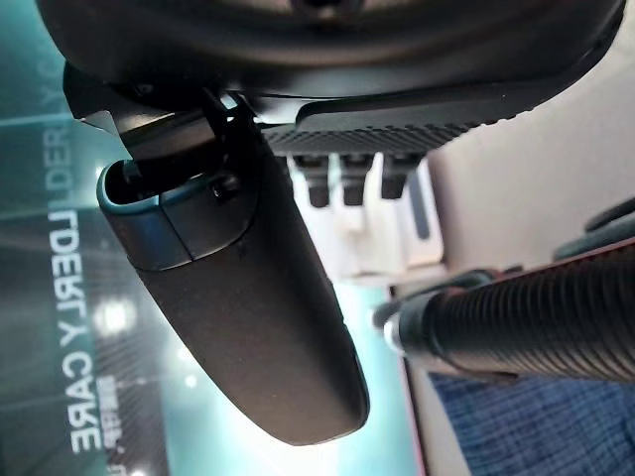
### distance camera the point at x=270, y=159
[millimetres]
62 millimetres.

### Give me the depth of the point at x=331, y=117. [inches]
It's 2.4 inches away.

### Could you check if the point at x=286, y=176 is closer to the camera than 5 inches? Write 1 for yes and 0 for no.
1

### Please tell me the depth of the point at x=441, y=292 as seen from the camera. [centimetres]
It's about 14.0 centimetres away.

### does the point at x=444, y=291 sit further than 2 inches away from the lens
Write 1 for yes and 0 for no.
1

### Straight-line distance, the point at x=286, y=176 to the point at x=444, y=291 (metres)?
Somewhere around 0.106 metres.

